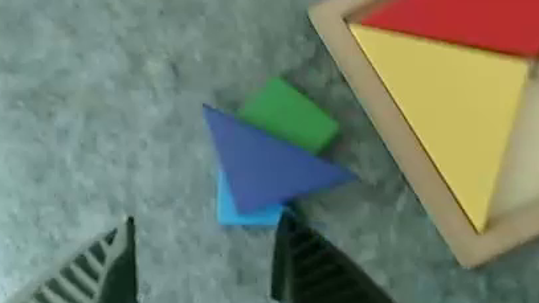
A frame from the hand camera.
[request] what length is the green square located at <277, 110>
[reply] 3.5 cm.
